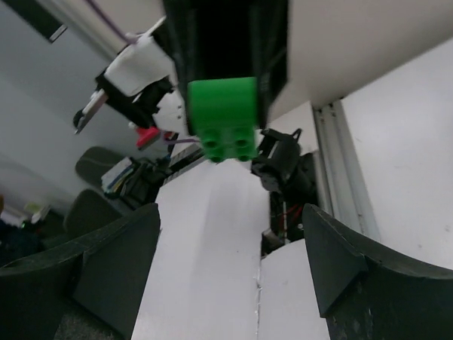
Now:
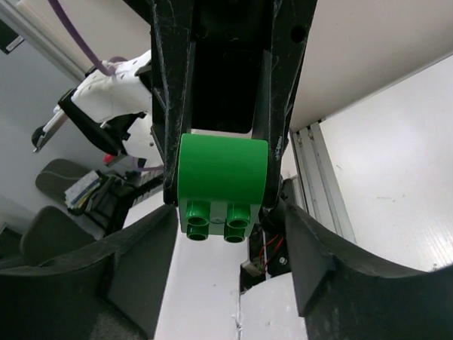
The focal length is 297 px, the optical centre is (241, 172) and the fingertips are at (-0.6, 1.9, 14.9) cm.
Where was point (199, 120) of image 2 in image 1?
[210, 73]
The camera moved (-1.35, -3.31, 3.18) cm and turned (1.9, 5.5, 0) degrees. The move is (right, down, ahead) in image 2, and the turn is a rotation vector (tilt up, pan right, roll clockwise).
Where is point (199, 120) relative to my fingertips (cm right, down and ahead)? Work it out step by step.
Match in image 1: (210, 73)
Lens distortion: small
With the camera's turn undone = (210, 73) rotated by (-1.9, -5.5, 0) degrees = (181, 82)
Parallax in y = 82 − 120 = -38 px
Pixels from centre = 82 − 172 = -90 px
Depth = (focal length × move down − pixels from centre × move ahead) / parallax = (297 × (-3.31) − (-90) × 3.18) / (-38) = (-983.07 − (-286.2)) / (-38) = -696.87 / (-38) = 18.3 cm
Right of the camera = (x − centre x) × depth / focal length = (199 − 241) × 18.3 / 297 = -2.6 cm
Down from the camera = (y − centre y) × depth / focal length = (120 − 172) × 18.3 / 297 = -3.2 cm
From the fingertips = (right, down, depth) − fingertips = (-2.6, -3.2, 18.3) − (-0.6, 1.9, 14.9) = (-2.0, -5.1, 3.4) cm
Would closing now pinch that exact spot? no
